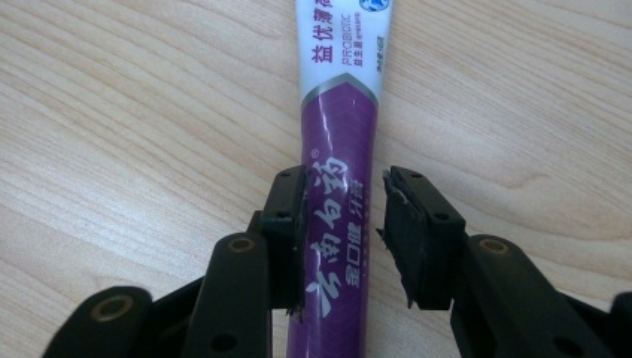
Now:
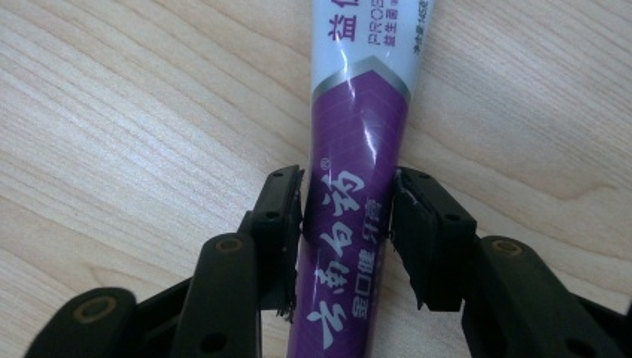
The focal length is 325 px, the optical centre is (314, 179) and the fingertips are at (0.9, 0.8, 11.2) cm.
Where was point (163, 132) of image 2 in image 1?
[172, 146]
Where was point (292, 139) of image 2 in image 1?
[285, 148]
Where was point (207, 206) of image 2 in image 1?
[211, 211]
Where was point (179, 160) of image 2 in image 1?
[185, 170]
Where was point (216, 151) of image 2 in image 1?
[219, 161]
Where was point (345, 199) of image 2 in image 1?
[333, 179]
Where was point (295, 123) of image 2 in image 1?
[287, 135]
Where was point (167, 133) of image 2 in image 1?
[176, 147]
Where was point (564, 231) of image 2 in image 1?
[516, 215]
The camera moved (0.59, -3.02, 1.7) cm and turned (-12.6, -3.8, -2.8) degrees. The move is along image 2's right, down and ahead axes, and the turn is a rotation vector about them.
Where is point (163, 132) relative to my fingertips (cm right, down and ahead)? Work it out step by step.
Same point in image 1: (172, 146)
Lens distortion: small
Without the rotation = (172, 146) rotated by (12.6, 3.8, 2.8) degrees = (194, 66)
Shift in y = 66 − 132 = -66 px
Pixels from centre = 66 − 179 = -113 px
Depth = (focal length × move down − pixels from centre × move ahead) / shift = (325 × (-3.02) − (-113) × 1.7) / (-66) = (-981.5 − (-192.1)) / (-66) = -789.4 / (-66) = 12.0 cm
Right of the camera = (x − centre x) × depth / focal length = (163 − 314) × 12.0 / 325 = -5.6 cm
Down from the camera = (y − centre y) × depth / focal length = (132 − 179) × 12.0 / 325 = -1.7 cm
From the fingertips = (right, down, depth) − fingertips = (-5.6, -1.7, 12.0) − (0.9, 0.8, 11.2) = (-6.5, -2.5, 0.8) cm
Between the fingers? no
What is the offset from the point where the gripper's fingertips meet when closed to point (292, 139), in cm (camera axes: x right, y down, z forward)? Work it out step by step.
Same point in image 1: (285, 148)
Lens distortion: small
Without the rotation = (285, 148) rotated by (12.6, 3.8, 2.8) degrees = (309, 72)
Shift in y = 72 − 139 = -67 px
Pixels from centre = 72 − 179 = -107 px
Depth = (focal length × move down − pixels from centre × move ahead) / shift = (325 × (-3.02) − (-107) × 1.7) / (-67) = (-981.5 − (-181.9)) / (-67) = -799.6 / (-67) = 11.9 cm
Right of the camera = (x − centre x) × depth / focal length = (292 − 314) × 11.9 / 325 = -0.8 cm
Down from the camera = (y − centre y) × depth / focal length = (139 − 179) × 11.9 / 325 = -1.5 cm
From the fingertips = (right, down, depth) − fingertips = (-0.8, -1.5, 11.9) − (0.9, 0.8, 11.2) = (-1.7, -2.3, 0.7) cm
Between the fingers? no
